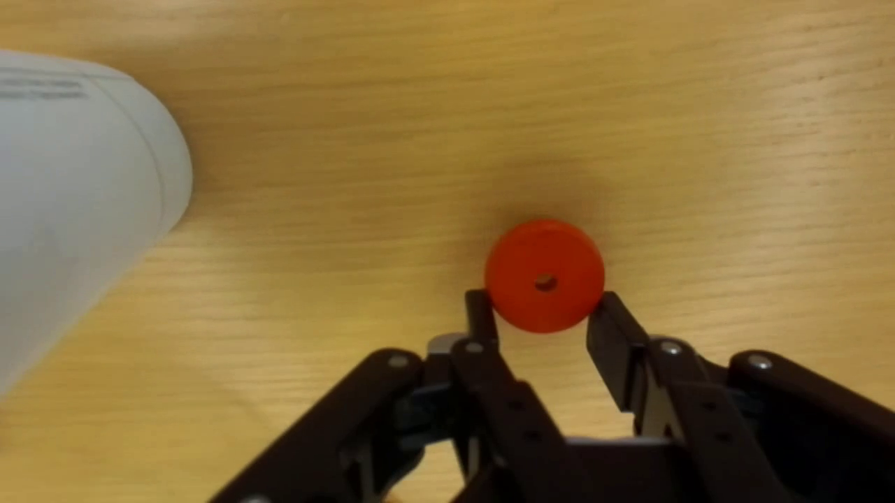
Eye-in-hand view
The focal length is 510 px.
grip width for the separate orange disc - 36 mm
